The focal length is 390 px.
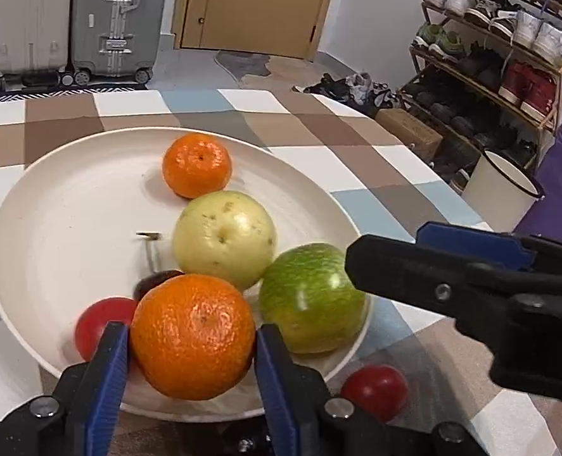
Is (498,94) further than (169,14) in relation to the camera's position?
No

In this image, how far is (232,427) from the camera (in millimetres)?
145

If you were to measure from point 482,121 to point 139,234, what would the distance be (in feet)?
5.676

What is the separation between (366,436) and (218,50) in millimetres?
2431

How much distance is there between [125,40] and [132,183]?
1451mm

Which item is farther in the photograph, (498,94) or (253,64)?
(253,64)

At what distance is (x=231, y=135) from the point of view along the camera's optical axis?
350 mm

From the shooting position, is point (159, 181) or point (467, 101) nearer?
point (159, 181)

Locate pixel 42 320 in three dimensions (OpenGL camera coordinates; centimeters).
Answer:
(-11.4, -4.6, -16.0)

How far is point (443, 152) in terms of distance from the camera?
1657 millimetres

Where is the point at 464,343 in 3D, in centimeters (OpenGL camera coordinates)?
(13.4, -7.9, -24.6)

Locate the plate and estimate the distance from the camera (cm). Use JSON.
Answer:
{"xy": [25, 215], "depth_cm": 19.1}

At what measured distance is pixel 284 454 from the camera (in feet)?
0.244

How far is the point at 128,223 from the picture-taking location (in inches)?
9.03

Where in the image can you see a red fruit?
[101, 323]

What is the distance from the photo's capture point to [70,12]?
120.5 cm

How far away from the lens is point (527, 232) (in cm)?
124.7

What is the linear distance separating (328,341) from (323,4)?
2561mm

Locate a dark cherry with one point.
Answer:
[155, 282]

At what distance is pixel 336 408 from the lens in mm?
78
